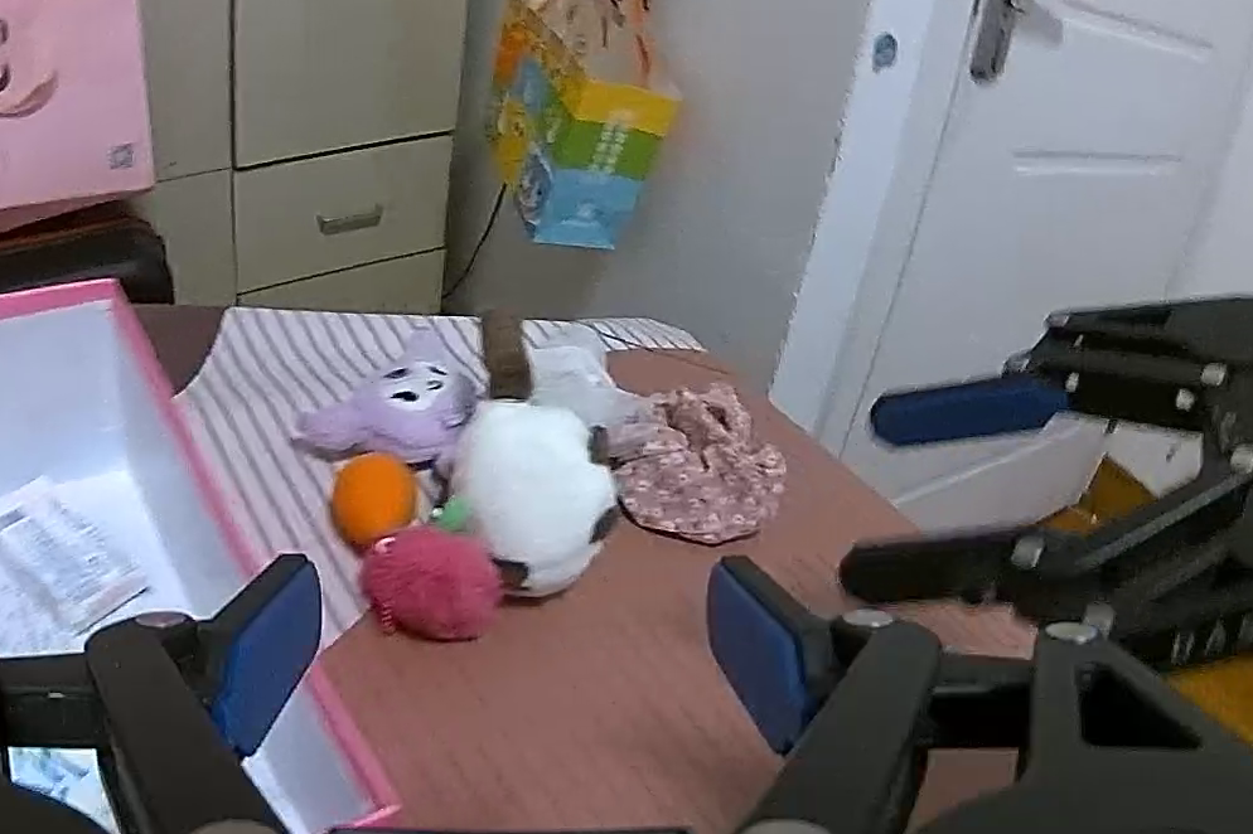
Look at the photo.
### Locate an orange ball with one point. Not visible? Then just say 'absent'.
[376, 500]

### Locate a white door and estimate the distance from the camera (cm). Not visible? Then just say 'absent'.
[1087, 18], 86 centimetres

### The fuzzy pink ball — how wide is it in reality? Round it. Use a full sentence. Not visible? Then just say 'absent'.
The width across the fuzzy pink ball works out to 6 centimetres.

### Locate the white plush and estimate the distance from the camera (cm). Not visible? Then just say 'absent'.
[538, 505], 39 centimetres

